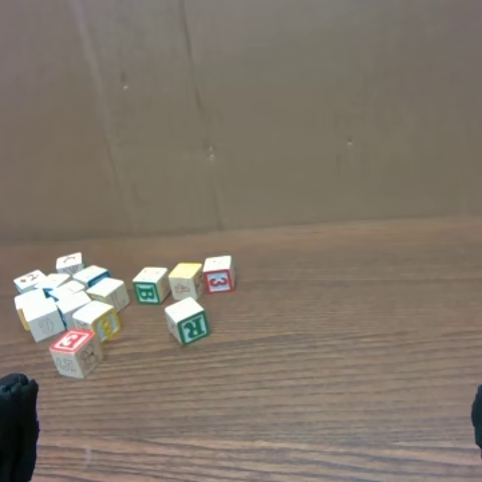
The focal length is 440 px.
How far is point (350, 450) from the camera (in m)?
0.289
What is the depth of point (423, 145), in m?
0.564
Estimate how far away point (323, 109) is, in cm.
56.2
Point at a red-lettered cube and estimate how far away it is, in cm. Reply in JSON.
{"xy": [75, 350], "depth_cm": 38.0}
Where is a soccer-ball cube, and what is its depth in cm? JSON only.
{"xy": [188, 326], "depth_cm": 40.8}
